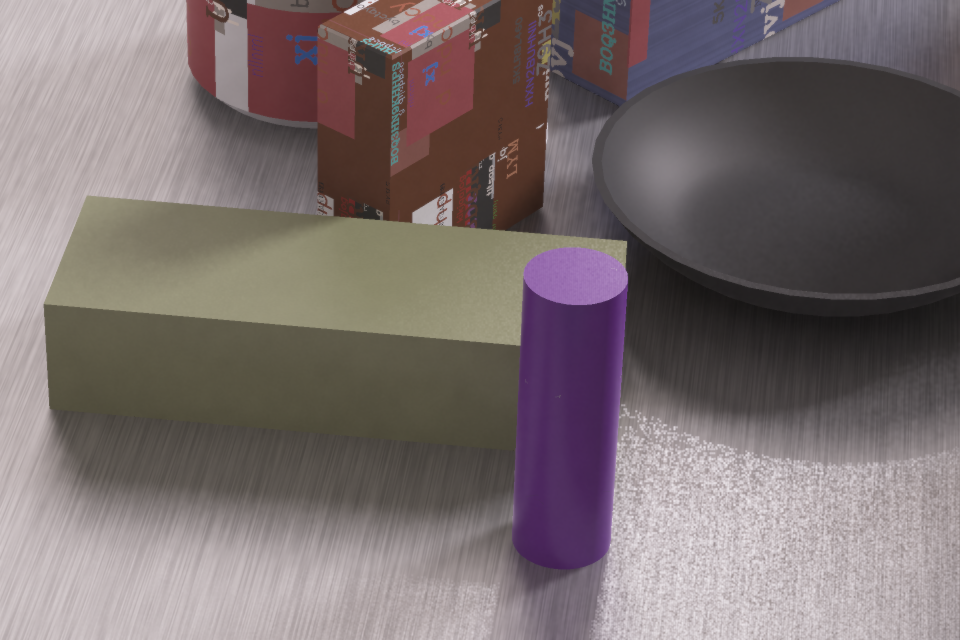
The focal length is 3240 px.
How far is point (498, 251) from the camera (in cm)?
92.9
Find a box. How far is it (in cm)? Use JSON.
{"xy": [434, 111], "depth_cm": 94.8}
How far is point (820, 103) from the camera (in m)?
1.041
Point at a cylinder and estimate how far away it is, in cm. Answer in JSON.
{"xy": [568, 406], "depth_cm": 83.7}
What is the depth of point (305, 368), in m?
0.902
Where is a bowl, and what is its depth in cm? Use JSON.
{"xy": [793, 183], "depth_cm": 102.5}
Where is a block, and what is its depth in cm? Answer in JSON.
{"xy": [293, 321], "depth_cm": 89.7}
